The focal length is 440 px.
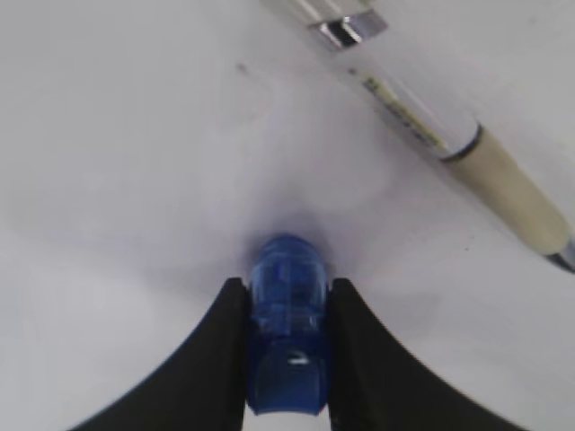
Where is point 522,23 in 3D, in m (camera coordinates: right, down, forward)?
(0.048, -0.036, 0.092)

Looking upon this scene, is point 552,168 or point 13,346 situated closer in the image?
point 552,168

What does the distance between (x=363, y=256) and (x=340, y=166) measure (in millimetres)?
29

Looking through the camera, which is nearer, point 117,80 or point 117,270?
point 117,80

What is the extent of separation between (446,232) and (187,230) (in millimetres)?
70

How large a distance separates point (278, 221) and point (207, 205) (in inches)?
0.77

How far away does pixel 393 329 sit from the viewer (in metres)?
0.139

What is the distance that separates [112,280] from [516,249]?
0.115 meters

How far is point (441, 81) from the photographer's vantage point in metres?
0.097

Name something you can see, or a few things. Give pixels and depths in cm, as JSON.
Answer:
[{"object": "blue pencil sharpener", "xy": [289, 314], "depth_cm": 9.5}, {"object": "cream-gripped pen", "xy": [431, 135], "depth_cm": 9.5}]

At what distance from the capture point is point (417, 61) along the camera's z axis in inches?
3.59

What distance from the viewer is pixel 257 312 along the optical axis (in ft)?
0.320

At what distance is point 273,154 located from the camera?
0.354 feet

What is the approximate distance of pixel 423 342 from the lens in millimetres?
142

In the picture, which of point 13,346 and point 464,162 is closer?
point 464,162

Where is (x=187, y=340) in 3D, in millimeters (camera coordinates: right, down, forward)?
(-20, 28, 86)

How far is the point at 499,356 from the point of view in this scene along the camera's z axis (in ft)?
0.476

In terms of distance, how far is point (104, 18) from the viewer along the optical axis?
0.092 meters
